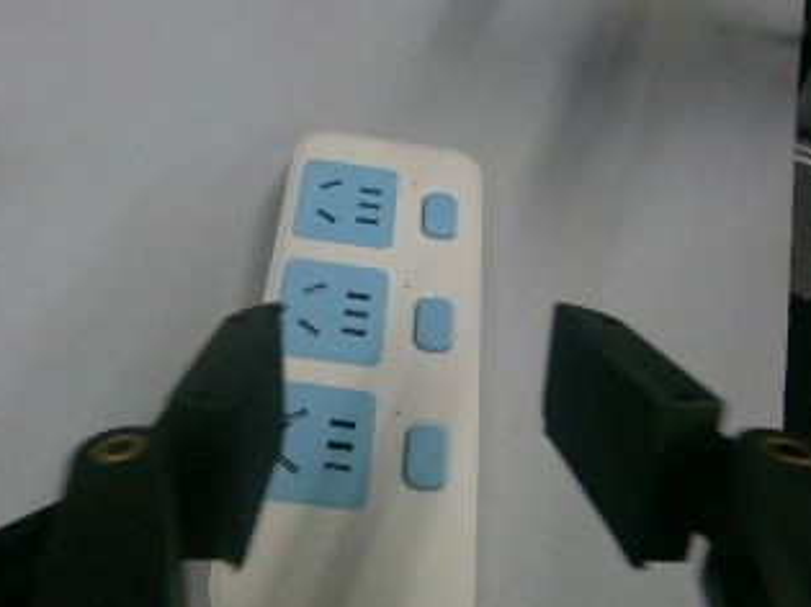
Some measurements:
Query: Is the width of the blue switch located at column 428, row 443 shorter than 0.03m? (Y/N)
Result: Y
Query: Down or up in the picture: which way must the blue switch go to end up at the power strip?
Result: down
